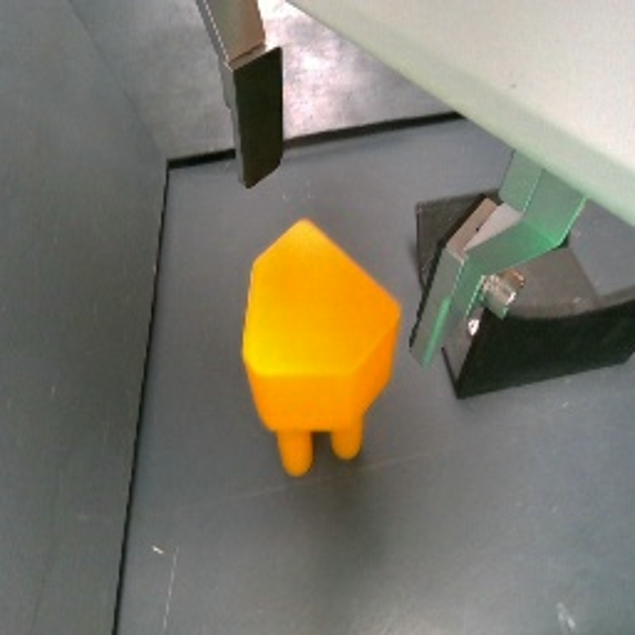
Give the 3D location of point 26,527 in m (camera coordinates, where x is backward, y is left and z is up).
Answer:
(-0.187, 0.138, -0.075)

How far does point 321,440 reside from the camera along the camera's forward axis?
0.246 metres

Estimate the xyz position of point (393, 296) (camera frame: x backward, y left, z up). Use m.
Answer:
(-0.295, -0.063, 0.014)

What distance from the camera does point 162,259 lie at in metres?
0.326

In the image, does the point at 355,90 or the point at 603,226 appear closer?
the point at 603,226

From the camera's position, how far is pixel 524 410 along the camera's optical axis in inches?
9.76

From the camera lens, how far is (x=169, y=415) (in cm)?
26.0

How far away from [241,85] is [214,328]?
0.168 metres

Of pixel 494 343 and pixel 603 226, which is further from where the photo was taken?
pixel 603 226

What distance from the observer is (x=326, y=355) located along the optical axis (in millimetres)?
156

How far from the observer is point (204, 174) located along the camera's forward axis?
1.226 feet

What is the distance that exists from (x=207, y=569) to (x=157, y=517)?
0.131 feet

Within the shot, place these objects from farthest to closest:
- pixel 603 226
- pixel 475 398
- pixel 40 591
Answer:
pixel 603 226
pixel 475 398
pixel 40 591

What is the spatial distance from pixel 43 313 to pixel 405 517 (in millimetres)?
232

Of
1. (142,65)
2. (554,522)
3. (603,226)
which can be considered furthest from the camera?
(142,65)

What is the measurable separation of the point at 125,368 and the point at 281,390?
14.7cm

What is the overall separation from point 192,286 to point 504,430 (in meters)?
0.238

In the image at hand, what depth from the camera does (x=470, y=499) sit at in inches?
8.85

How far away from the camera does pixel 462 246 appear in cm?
10.5

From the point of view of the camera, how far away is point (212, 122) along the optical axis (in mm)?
371

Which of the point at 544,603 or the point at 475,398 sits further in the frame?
the point at 475,398

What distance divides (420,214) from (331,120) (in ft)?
0.464

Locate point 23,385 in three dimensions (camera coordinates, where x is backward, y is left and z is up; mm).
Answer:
(-208, 155, -27)
